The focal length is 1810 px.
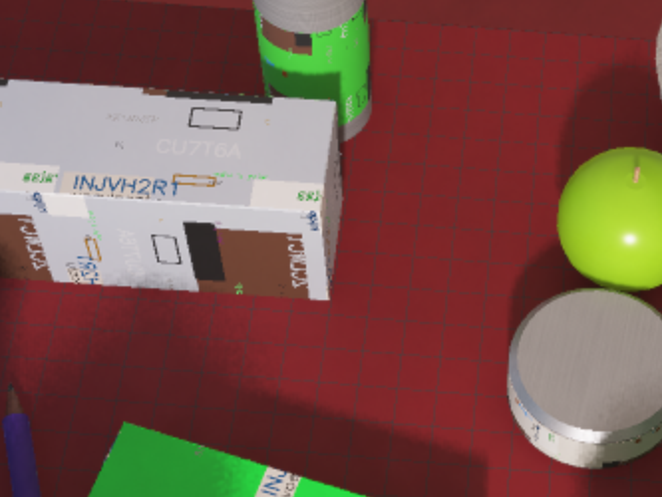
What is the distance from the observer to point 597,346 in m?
0.855

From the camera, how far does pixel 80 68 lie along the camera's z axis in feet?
3.308

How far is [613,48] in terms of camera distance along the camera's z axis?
0.998m

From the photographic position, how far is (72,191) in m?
0.865

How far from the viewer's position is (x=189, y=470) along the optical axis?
0.828 meters

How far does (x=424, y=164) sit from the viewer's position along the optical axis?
0.962 metres

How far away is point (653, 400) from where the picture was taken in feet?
2.747

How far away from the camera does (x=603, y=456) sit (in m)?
0.842

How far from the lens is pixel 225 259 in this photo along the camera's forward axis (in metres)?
0.895
